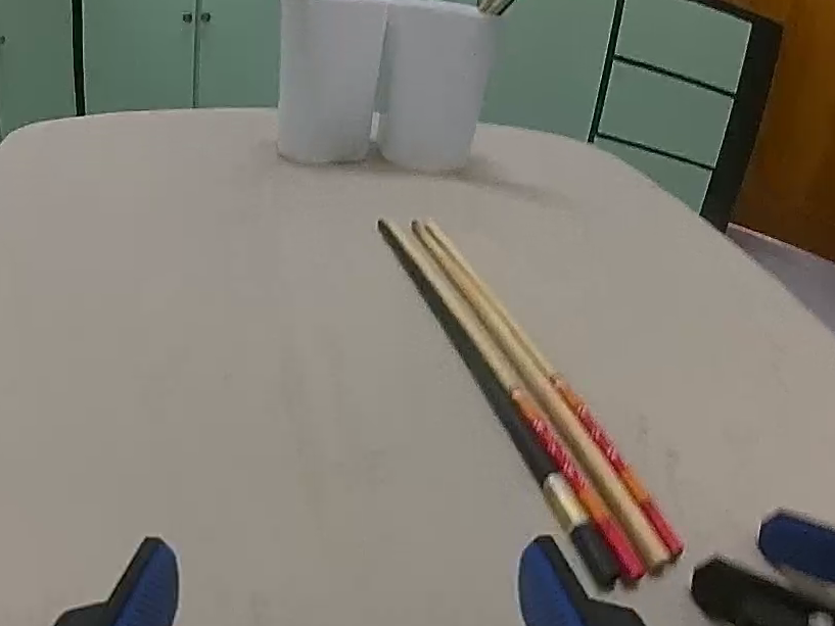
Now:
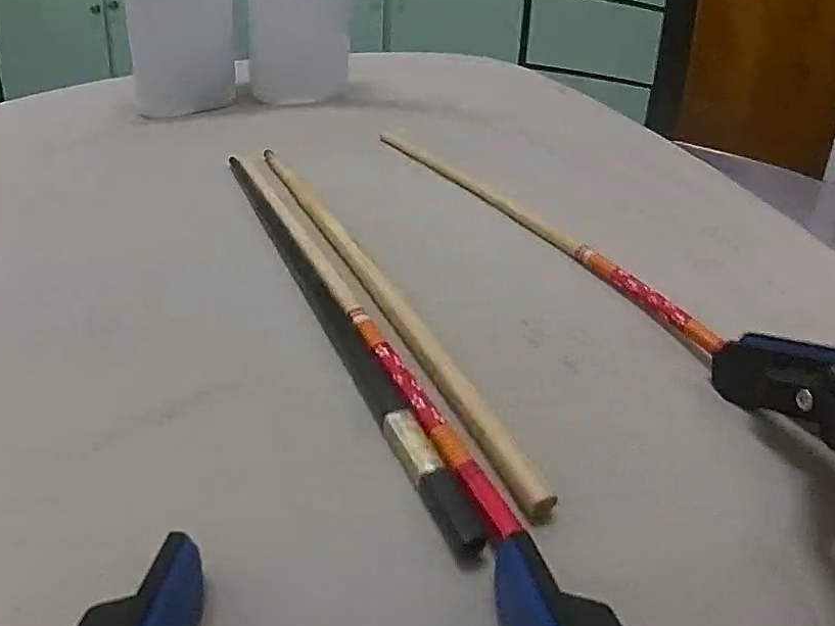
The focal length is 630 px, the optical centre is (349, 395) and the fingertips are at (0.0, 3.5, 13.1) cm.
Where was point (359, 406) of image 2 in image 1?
[520, 465]
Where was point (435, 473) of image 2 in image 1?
[584, 525]
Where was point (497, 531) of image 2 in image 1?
[627, 573]
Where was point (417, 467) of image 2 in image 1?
[571, 519]
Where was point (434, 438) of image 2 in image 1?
[581, 498]
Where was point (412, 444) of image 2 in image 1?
[566, 501]
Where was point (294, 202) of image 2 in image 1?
[448, 278]
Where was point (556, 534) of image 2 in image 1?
[661, 580]
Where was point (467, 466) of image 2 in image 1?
[605, 522]
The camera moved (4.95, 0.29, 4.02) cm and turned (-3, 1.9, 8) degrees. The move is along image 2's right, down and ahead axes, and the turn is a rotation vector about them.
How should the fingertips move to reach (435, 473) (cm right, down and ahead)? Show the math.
Same point in image 1: (584, 525)
Lens distortion: too large to triangulate
Depth ≈ 13.6 cm
Right of the camera = (x - centre x) × depth / focal length = (435 - 349) × 13.6 / 630 = 1.9 cm
Down from the camera = (y - centre y) × depth / focal length = (473 - 395) × 13.6 / 630 = 1.7 cm
Offset = (right, down, depth) - fingertips = (1.9, 1.7, 13.6) - (0.0, 3.5, 13.1) = (1.9, -1.8, 0.5) cm
Is that point where the fingertips would close? maybe
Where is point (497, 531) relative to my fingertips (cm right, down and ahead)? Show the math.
Same point in image 1: (627, 573)
Lens distortion: too large to triangulate
Depth ≈ 12.4 cm
Right of the camera ≈ 3.0 cm
Down from the camera ≈ 2.8 cm
Offset = (right, down, depth) - fingertips = (3.0, 2.8, 12.4) - (0.0, 3.5, 13.1) = (3.0, -0.7, -0.7) cm
Is that point where the fingertips would close? maybe
